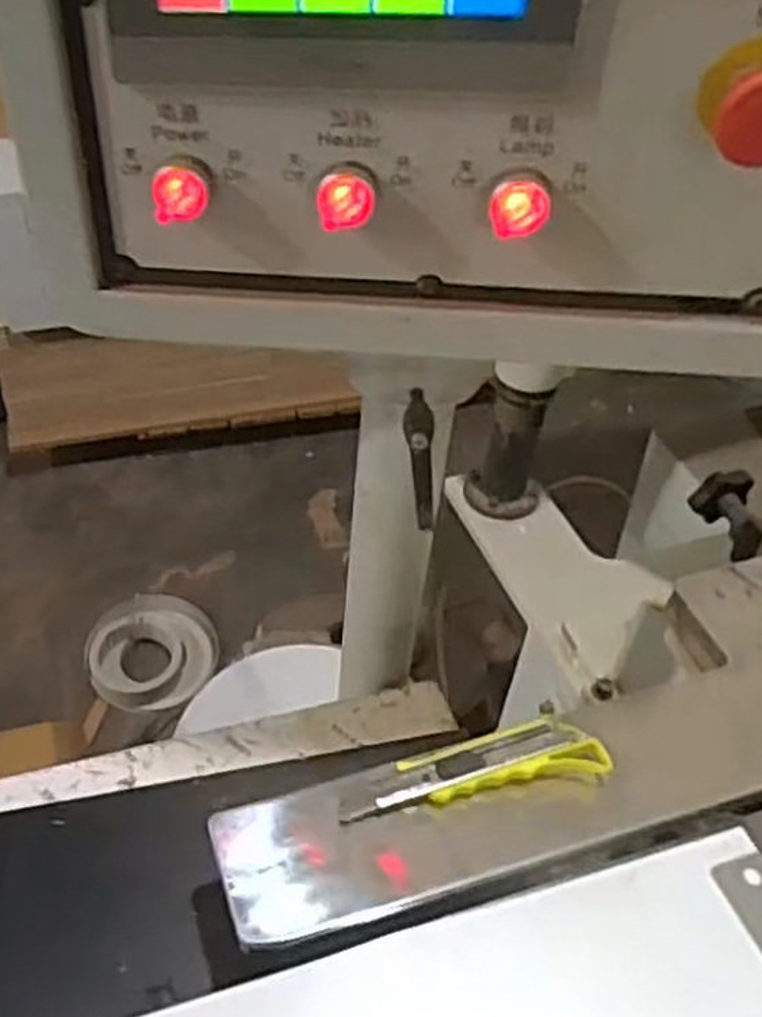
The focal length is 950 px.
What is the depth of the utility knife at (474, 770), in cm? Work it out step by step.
Edges: (338, 807), (610, 756)
Actual size across the view ≈ 18.0 cm
Size in the image = √((610 - 338)² + (807 - 756)²) = 277 px
Distance from the camera = focal length · actual size / size in the image = 950 · 18.0 / 277 = 61.7 cm
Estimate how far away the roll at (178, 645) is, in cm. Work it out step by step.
Edges: (83, 652), (220, 652)
Actual size across the view ≈ 26.6 cm
Size in the image = 220 - 83 = 137 px
Distance from the camera = focal length · actual size / size in the image = 950 · 26.6 / 137 = 184.5 cm
